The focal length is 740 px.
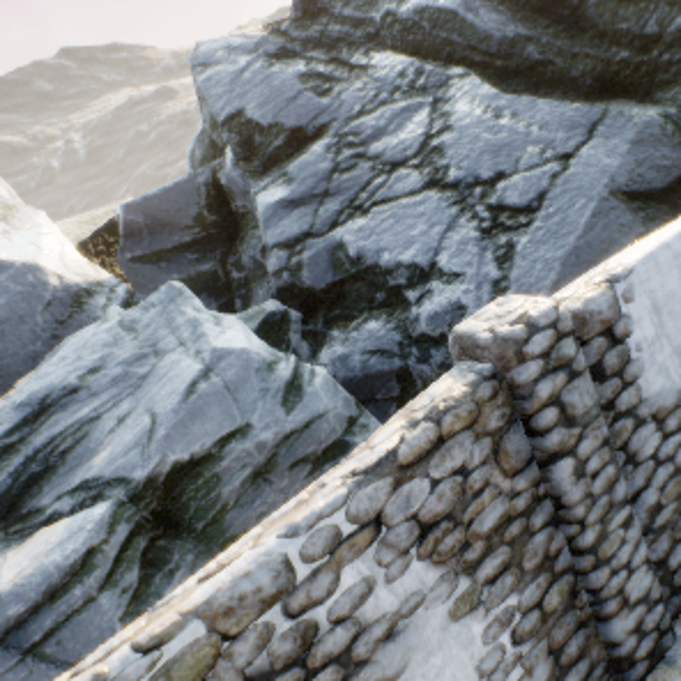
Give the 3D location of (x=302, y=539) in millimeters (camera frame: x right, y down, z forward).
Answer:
(-197, 1146, 4342)

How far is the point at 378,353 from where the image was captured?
9643 millimetres

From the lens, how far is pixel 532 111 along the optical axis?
10253 millimetres

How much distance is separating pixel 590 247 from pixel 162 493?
5.59 meters

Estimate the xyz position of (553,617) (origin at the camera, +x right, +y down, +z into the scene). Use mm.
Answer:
(1611, 2063, 5428)

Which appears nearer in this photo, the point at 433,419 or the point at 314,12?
the point at 433,419

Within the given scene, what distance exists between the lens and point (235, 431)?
27.4 ft

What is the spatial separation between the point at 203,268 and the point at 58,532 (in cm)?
942

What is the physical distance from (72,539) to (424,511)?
391 cm

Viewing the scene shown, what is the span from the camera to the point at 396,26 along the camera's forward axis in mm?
13531

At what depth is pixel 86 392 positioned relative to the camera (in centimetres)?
974

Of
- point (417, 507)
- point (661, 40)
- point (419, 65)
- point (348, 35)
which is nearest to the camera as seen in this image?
point (417, 507)

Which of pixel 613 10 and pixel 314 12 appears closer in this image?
pixel 613 10

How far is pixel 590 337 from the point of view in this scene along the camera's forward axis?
5.45 m

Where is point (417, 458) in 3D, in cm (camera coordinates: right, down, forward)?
(51, 75, 470)

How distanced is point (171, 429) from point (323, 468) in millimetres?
1889

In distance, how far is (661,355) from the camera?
19.4ft

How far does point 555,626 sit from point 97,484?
16.1 feet

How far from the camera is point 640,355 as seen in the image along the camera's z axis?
578 centimetres

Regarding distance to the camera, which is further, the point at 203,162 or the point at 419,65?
the point at 203,162

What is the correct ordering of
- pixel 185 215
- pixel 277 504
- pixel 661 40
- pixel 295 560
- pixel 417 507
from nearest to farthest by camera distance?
1. pixel 295 560
2. pixel 417 507
3. pixel 277 504
4. pixel 661 40
5. pixel 185 215

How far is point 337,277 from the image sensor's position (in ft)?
35.1

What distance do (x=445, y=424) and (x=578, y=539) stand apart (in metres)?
1.55
